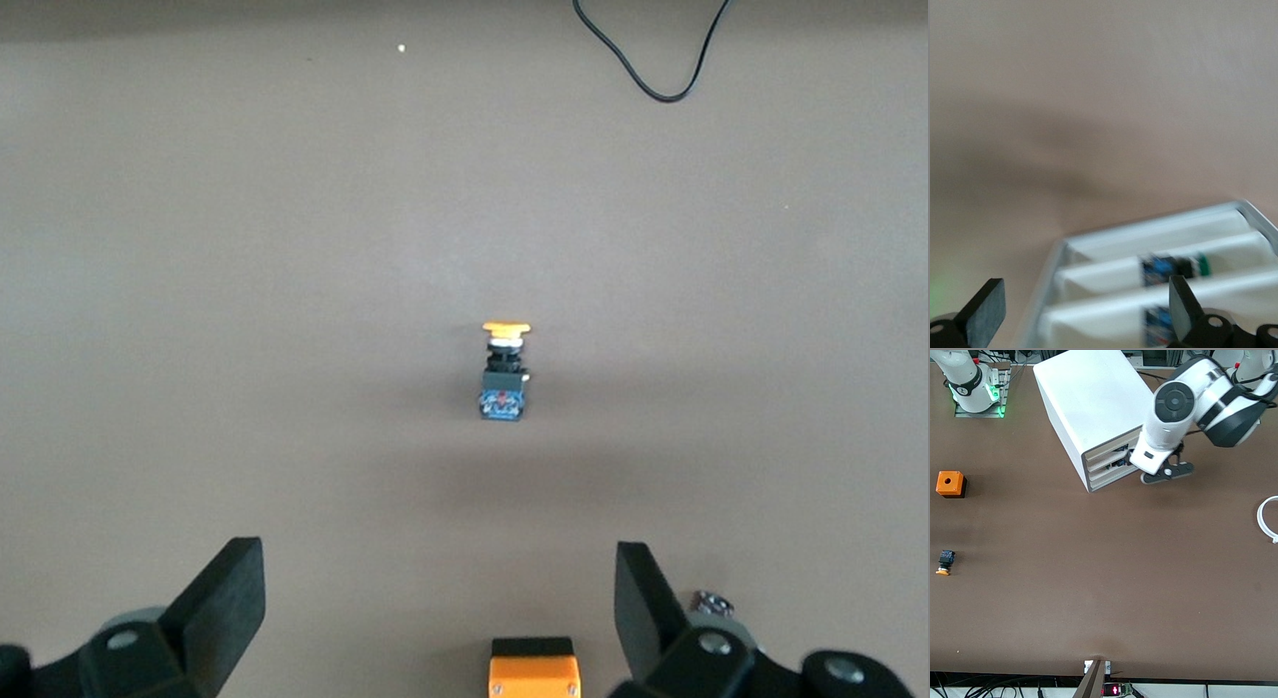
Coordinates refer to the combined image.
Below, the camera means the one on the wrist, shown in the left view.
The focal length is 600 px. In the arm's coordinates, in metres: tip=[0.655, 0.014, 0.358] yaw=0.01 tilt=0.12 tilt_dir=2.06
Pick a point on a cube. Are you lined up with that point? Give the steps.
Cube: at (536, 674)
Going straight down, the gripper lands at: (490, 406)
Offset right in the image ≈ 0.035 m
Offset up in the image ≈ -0.211 m
Image right, in the arm's axes = (cos(yaw), sin(yaw)) = (cos(0.01), sin(0.01)) = (1.000, 0.010)
Image up, in the arm's axes = (-sin(yaw), cos(yaw)) = (-0.010, 1.000)
Move = offset right × image right + offset up × image up = 0.035 × (1.000, 0.010) + (-0.211) × (-0.010, 1.000) = (0.037, -0.211) m
New position = tip + move = (0.655, 0.014) + (0.037, -0.211) = (0.692, -0.197) m
Length of the move = √(0.037² + (-0.211)²) = 0.214 m
Lined up (within 0.02 m)? 0.214 ≥ 0.02, so no
